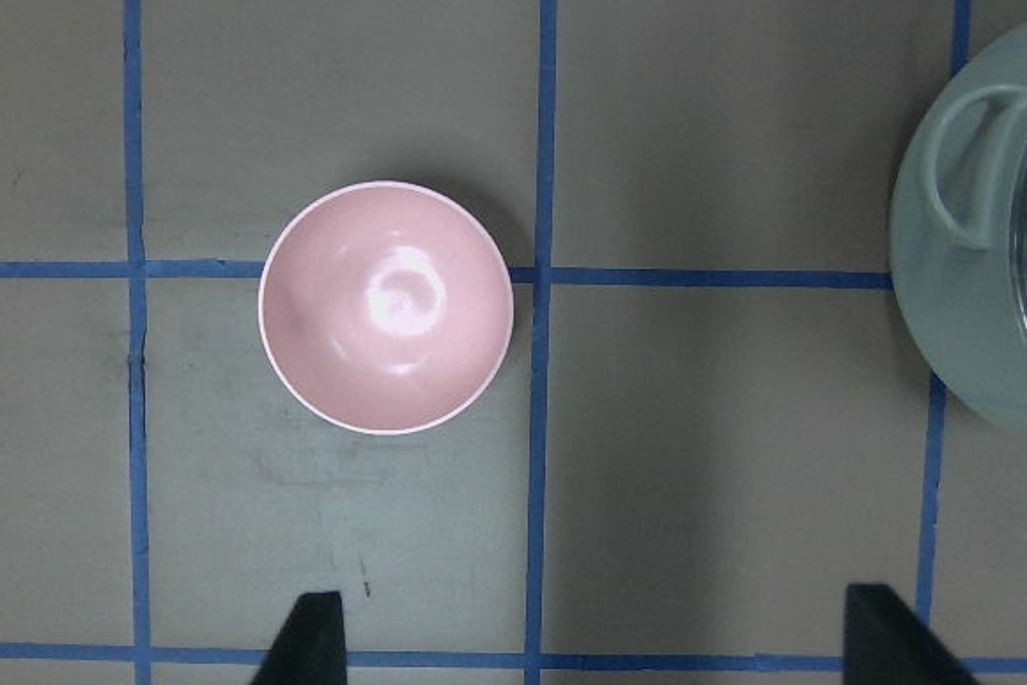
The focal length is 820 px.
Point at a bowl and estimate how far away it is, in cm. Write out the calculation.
Position in the image: (386, 305)
Opposite edges: (259, 307), (512, 307)
Apparent size = 512 - 259 = 253 px
Real size ~ 13.5 cm
Depth = focal length * real size / apparent size = 820 * 13.5 / 253 = 43.8 cm
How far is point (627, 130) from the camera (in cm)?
48.0
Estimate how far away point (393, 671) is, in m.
0.507
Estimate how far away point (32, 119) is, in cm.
47.7
